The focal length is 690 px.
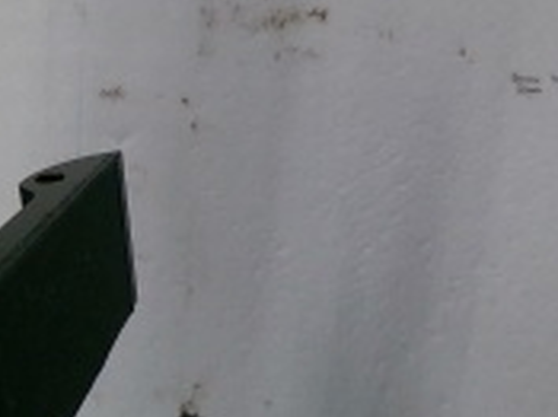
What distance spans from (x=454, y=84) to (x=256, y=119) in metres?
0.060

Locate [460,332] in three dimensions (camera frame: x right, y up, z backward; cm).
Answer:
(5.5, -3.8, -20.7)

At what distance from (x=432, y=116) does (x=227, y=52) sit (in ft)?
0.212

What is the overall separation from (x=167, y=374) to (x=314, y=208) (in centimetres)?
7.0

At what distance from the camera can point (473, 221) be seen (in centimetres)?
20.3

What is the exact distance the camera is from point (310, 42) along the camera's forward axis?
206 mm

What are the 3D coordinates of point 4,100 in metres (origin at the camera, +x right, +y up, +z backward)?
(-0.086, 0.034, -0.225)

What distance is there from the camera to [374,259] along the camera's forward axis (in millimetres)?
209

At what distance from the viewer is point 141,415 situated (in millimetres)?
226

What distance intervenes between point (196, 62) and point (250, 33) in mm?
19

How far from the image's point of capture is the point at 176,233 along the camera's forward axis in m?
0.219

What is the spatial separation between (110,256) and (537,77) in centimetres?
14.3

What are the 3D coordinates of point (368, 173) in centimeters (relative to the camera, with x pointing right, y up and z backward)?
(2.7, 1.1, -20.7)

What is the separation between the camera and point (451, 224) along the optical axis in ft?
0.670

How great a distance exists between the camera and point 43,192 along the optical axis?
9.4cm

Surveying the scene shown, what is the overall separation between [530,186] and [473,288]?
35 mm

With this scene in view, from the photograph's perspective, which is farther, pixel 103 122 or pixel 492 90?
pixel 103 122

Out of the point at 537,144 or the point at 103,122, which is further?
the point at 103,122

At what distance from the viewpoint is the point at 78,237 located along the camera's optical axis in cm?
9.3

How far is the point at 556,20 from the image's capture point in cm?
19.4
